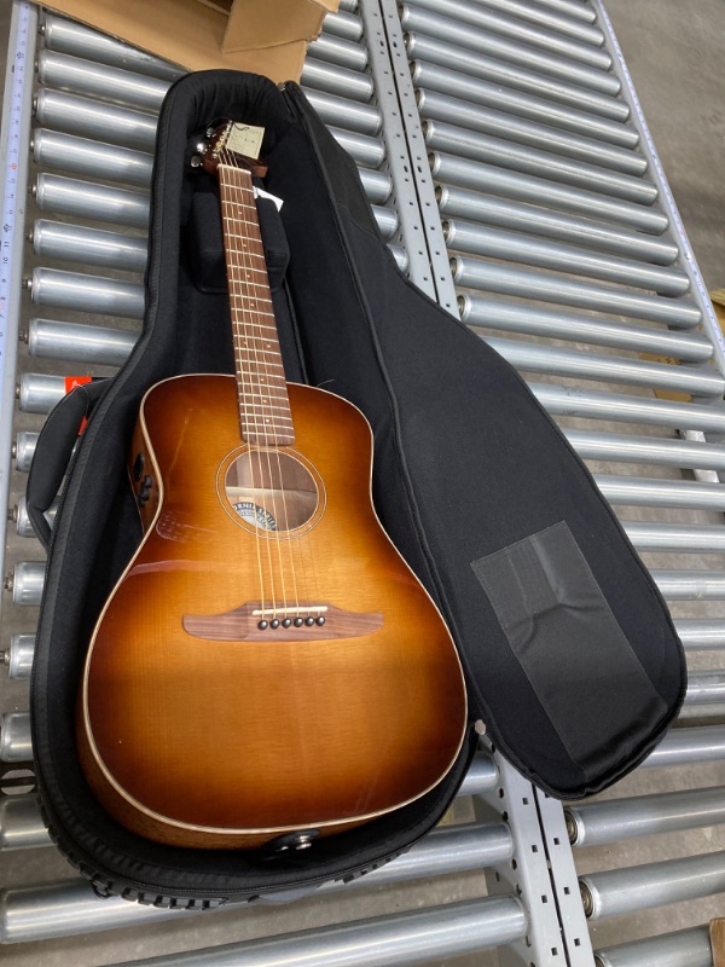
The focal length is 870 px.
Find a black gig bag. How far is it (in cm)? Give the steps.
Position in the image: (433, 501)
Edges: (167, 96), (547, 791)
Size in pixels = √((547 − 167)² + (791 − 96)²) = 792 px
Physical size ≈ 96.5 cm
Distance from the camera = focal length × physical size / size in pixels = 870 × 96.5 / 792 = 106.0 cm
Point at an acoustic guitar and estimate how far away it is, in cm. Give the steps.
Position in the image: (259, 606)
Edges: (228, 122), (271, 847)
Size in pixels = √((271 − 228)² + (847 − 122)²) = 726 px
Physical size ≈ 72.7 cm
Distance from the camera = focal length × physical size / size in pixels = 870 × 72.7 / 726 = 87.1 cm
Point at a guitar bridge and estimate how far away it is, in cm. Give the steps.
Position in the image: (280, 624)
Edges: (184, 626), (382, 621)
Size in pixels = √((382 − 184)² + (626 − 621)²) = 198 px
Physical size ≈ 19.8 cm
Distance from the camera = focal length × physical size / size in pixels = 870 × 19.8 / 198 = 87.0 cm
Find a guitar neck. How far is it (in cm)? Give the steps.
Position in the image: (253, 317)
Edges: (228, 164), (270, 445)
Size in pixels = √((270 − 228)² + (445 − 164)²) = 284 px
Physical size ≈ 35.7 cm
Distance from the camera = focal length × physical size / size in pixels = 870 × 35.7 / 284 = 109.4 cm
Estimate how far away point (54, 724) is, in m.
0.84
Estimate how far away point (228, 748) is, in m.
0.80
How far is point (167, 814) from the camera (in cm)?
76.8
